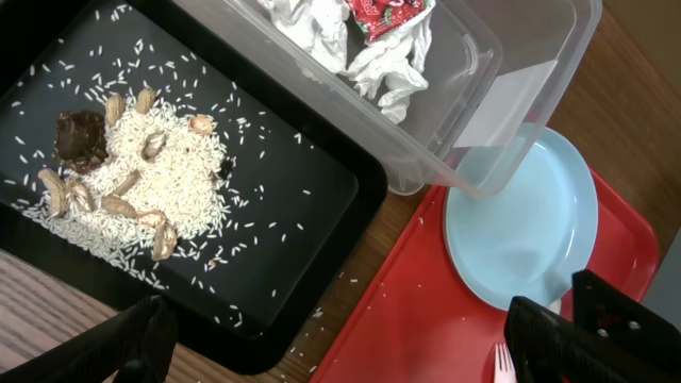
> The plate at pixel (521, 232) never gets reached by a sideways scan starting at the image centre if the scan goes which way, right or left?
Left
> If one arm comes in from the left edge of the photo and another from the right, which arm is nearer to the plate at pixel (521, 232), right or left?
Right
